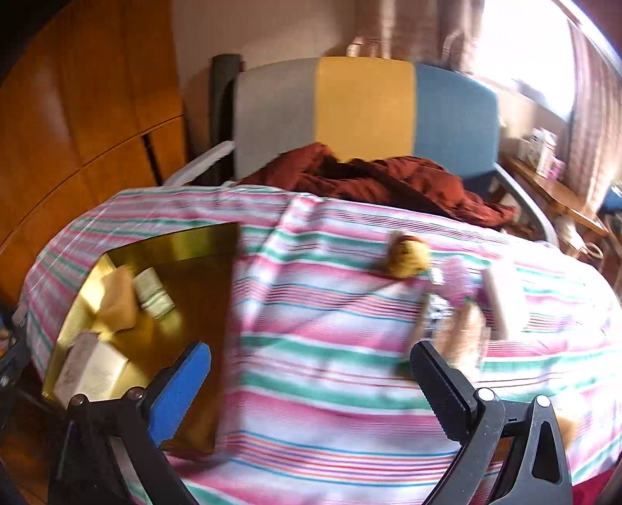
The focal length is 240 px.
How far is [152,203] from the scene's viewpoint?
525mm

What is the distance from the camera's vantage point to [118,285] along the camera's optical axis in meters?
0.244

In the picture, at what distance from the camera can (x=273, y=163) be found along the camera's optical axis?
0.596 m

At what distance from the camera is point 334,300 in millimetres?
271

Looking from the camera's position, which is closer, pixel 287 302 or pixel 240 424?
pixel 240 424

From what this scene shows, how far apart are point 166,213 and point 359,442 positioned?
548 millimetres

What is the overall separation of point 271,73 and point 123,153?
77.4cm

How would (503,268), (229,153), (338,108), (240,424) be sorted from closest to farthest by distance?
1. (240,424)
2. (503,268)
3. (338,108)
4. (229,153)

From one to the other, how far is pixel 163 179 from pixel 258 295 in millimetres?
1201

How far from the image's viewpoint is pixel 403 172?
0.513 meters

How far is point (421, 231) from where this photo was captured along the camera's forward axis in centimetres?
37.4

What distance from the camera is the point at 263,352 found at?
22.1cm

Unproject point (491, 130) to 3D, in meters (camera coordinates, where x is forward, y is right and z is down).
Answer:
(0.658, 0.715, -0.507)

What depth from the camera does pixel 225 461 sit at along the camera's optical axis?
134 mm

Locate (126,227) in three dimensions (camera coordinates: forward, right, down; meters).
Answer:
(0.451, -0.442, -0.070)

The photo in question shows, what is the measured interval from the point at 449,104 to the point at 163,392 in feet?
3.422

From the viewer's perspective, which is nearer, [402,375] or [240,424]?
[240,424]

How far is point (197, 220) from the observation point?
1.380 ft

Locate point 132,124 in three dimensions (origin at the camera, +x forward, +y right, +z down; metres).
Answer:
(0.813, -0.873, -0.658)

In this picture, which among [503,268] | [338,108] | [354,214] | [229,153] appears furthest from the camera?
[229,153]

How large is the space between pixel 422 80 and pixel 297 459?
42.05 inches

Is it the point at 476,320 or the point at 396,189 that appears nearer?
the point at 476,320

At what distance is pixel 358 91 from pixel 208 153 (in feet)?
2.088
